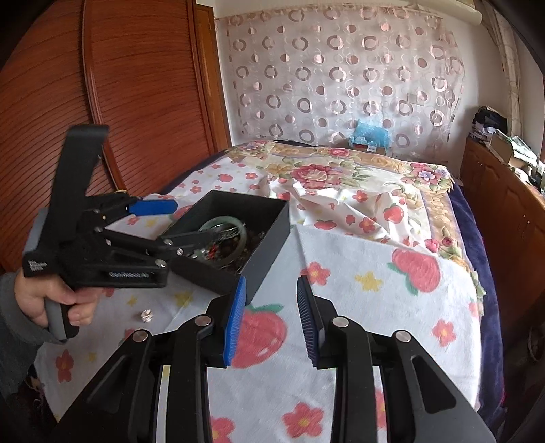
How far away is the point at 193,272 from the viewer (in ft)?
0.72

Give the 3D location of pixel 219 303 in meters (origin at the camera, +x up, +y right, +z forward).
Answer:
(-0.034, -0.024, 0.092)

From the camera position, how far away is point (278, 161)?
3.928ft

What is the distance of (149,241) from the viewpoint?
135 millimetres

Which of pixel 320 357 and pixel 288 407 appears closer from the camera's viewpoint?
pixel 320 357

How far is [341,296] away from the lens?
211 mm

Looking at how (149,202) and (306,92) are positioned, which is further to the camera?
(306,92)

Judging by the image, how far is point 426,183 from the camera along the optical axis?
87.7 cm

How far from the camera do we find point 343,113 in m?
1.63

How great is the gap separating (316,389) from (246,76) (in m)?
2.32

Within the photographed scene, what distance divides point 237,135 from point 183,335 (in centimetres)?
243.0

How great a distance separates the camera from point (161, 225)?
35.1cm

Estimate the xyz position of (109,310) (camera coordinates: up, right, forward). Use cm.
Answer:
(-11.3, -22.5, 21.1)

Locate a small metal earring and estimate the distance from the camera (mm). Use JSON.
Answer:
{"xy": [147, 315], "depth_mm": 201}

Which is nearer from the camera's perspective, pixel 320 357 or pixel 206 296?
pixel 320 357

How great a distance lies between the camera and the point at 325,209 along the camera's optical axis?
733 mm

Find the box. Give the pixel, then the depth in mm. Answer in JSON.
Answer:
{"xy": [269, 239], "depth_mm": 227}

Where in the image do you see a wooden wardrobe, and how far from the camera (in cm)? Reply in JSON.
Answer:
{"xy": [119, 102], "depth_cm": 61.9}

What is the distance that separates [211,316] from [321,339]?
0.04m

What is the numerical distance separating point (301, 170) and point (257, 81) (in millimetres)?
1344
